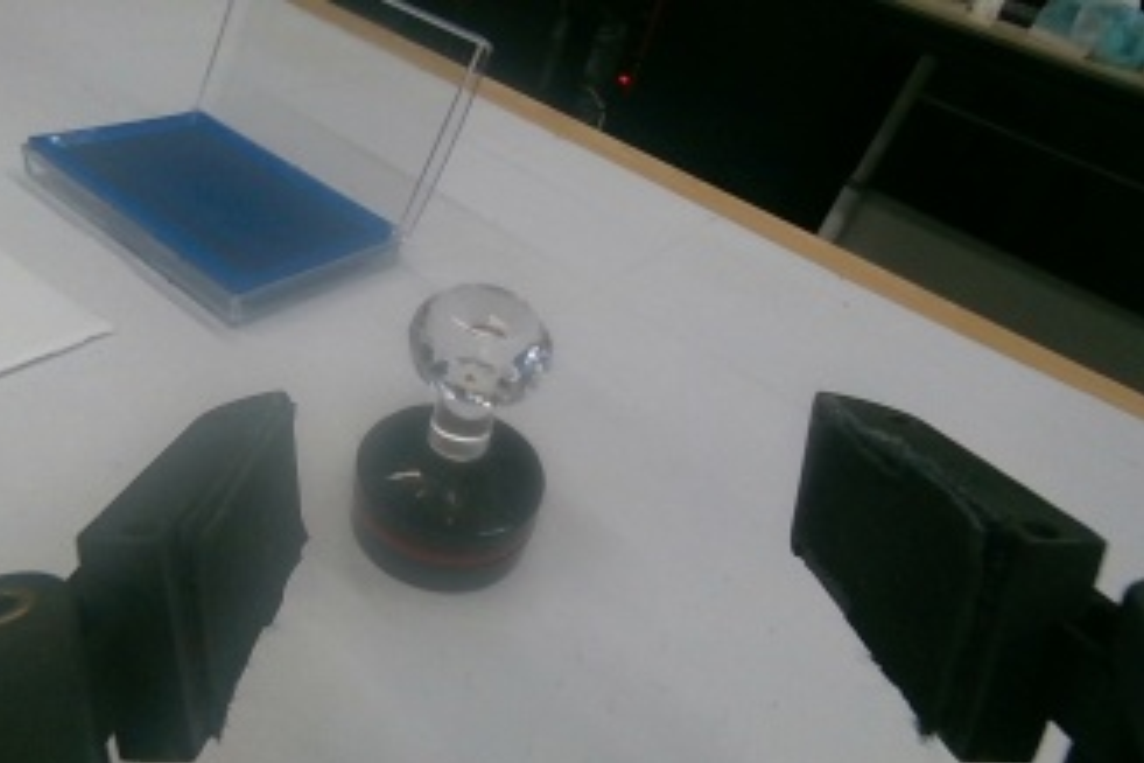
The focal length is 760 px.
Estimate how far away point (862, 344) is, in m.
0.378
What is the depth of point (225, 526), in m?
0.075
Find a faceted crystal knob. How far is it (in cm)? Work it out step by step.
Position in the image: (477, 334)
Opposite edges: (428, 381), (552, 354)
Apparent size = sqrt((552 - 428)^2 + (381 - 354)^2) = 127 px
Real size: about 3.0 cm
Distance = focal length * real size / apparent size = 760 * 3.0 / 127 = 18.0 cm
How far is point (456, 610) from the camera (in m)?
0.204
